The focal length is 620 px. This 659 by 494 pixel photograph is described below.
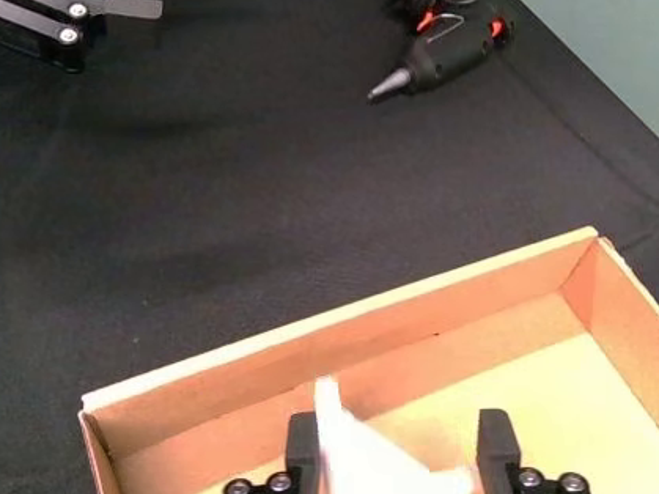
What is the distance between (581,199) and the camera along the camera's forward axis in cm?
31.8

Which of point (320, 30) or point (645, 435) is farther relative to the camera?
point (320, 30)

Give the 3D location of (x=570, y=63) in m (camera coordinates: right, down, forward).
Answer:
(0.155, -0.118, 0.387)

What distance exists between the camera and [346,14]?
1.256 ft

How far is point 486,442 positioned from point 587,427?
11.6 centimetres

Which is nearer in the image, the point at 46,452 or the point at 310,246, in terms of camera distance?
the point at 46,452

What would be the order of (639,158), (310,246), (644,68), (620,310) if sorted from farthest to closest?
(644,68), (639,158), (310,246), (620,310)

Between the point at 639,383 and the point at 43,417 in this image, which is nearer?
the point at 43,417

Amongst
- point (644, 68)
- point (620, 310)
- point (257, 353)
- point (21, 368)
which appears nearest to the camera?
point (257, 353)

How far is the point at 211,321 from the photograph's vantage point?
250 millimetres

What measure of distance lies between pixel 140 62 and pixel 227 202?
0.10 m

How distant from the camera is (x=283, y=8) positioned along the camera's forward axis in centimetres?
37.8

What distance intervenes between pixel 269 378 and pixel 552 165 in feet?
0.66

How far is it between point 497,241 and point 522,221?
0.067 feet

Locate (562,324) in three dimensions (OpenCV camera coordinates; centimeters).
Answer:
(10.2, 3.4, 26.9)

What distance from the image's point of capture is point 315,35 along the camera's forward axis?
36.6 cm

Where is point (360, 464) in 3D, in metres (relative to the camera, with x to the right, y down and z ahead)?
(0.008, 0.053, 0.152)

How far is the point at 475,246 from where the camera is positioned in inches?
11.50

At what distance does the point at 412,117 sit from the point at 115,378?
0.20m

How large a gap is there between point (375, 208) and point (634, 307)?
12.1cm

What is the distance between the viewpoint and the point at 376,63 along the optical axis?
0.36m

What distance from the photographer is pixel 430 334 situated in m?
0.25

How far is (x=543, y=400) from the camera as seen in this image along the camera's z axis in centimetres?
24.8
